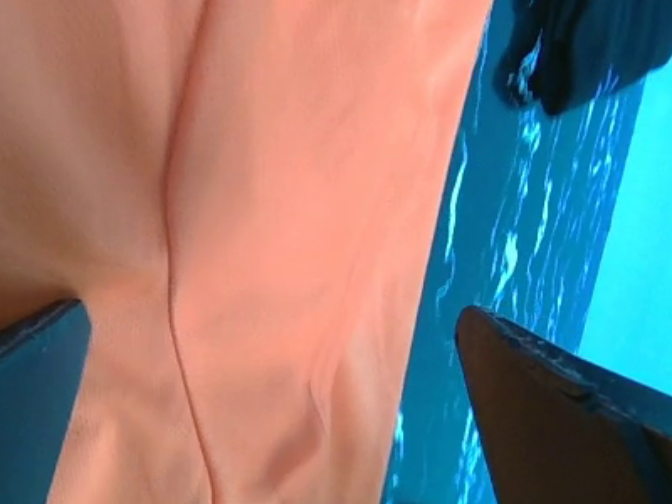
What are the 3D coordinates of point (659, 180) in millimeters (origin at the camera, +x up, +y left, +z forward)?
(69, -307, 648)

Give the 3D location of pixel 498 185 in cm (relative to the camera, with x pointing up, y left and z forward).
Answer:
(3.6, -8.6, 35.7)

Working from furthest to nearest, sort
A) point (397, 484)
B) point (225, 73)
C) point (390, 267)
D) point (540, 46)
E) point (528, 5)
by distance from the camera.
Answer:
point (397, 484)
point (540, 46)
point (528, 5)
point (390, 267)
point (225, 73)

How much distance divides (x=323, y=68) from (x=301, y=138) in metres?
0.020

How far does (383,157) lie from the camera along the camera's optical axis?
21.2 cm

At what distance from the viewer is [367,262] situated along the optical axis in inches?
9.18

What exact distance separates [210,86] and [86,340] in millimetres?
64

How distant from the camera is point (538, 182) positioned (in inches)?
16.13

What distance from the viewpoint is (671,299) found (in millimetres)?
688

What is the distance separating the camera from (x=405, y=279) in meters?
0.266

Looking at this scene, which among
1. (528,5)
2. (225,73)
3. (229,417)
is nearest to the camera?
(225,73)

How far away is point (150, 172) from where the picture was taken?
0.466 feet

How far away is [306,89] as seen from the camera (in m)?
0.171

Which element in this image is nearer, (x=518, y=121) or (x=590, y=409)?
(x=590, y=409)

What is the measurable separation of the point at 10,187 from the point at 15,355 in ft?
0.111

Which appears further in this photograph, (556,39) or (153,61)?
(556,39)

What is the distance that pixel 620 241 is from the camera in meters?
0.686

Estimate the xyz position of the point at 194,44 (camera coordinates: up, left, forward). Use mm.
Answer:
(46, 31, 141)

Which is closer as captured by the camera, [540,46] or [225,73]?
[225,73]

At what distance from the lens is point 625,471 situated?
8.2 centimetres

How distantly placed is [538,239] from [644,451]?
385 millimetres

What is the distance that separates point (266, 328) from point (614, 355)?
0.640m

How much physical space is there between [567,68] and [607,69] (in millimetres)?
43
